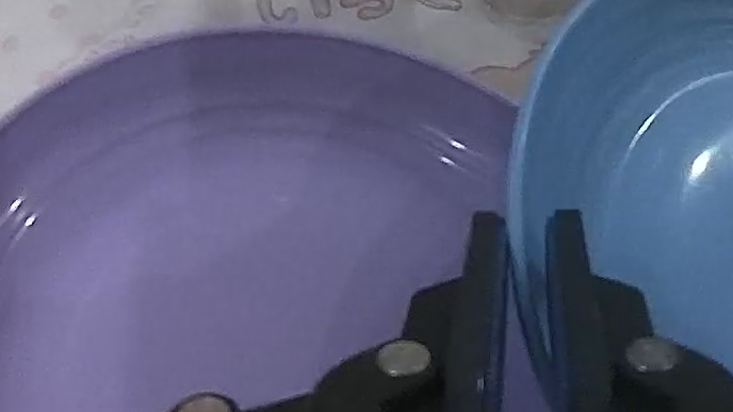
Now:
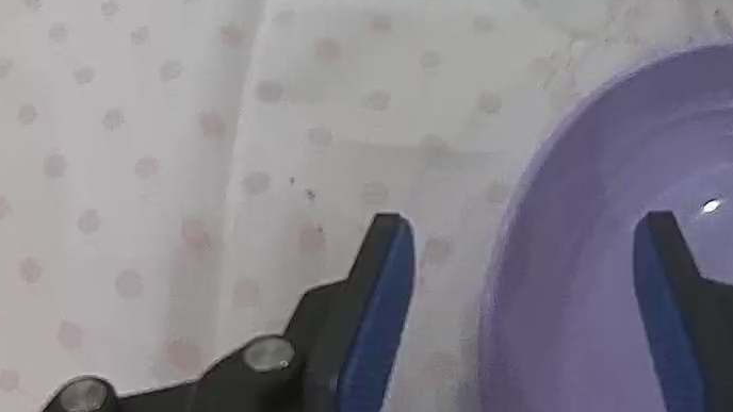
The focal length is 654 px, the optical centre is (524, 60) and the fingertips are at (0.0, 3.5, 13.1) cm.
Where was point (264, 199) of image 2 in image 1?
out of view
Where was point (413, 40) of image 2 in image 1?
out of view
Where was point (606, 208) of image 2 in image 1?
[37, 229]
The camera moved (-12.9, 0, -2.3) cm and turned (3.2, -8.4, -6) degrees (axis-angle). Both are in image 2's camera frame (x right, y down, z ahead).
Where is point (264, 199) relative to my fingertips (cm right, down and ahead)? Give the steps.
Match in image 1: out of view, so can't triangulate
Estimated depth ≈ 15.5 cm
Right of the camera ≈ -6.6 cm
Down from the camera ≈ 3.6 cm
Offset = (right, down, depth) - fingertips = (-6.6, 3.6, 15.5) - (0.0, 3.5, 13.1) = (-6.6, 0.1, 2.4) cm
If I closed now, would that point be between the fingertips? no
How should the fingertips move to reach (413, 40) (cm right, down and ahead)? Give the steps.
Match in image 1: out of view, so can't triangulate
Estimated depth ≈ 19.8 cm
Right of the camera = (x - centre x) * depth / focal length = (413 - 524) * 19.8 / 654 = -3.4 cm
Down from the camera = (y - centre y) * depth / focal length = (40 - 60) * 19.8 / 654 = -0.6 cm
Offset = (right, down, depth) - fingertips = (-3.4, -0.6, 19.8) - (0.0, 3.5, 13.1) = (-3.4, -4.1, 6.7) cm
If I closed now, would that point be between the fingertips? no
